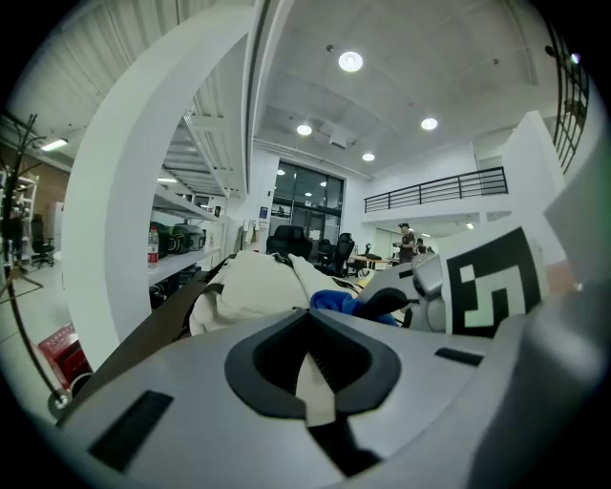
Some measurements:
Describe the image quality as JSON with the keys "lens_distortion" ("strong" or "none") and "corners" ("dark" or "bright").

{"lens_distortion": "strong", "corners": "dark"}

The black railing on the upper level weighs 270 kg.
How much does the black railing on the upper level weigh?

270 kg

What's the camera depth reading for the spot at pixel (412, 148) in centimeters? Round it. Reply in plain English.

Its depth is about 469 cm.

checking depth order, the spot at pixel (280, 116) or the cloth at (334, 303) nearer the camera? Reply in plain English.

The nearer one is the cloth at (334, 303).

Need the farther of the spot at pixel (238, 162) and the spot at pixel (214, 174) from the camera. Reply in plain English.

It's the spot at pixel (238, 162).

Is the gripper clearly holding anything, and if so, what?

Nothing that can be clearly seen

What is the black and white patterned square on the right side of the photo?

A fiducial marker

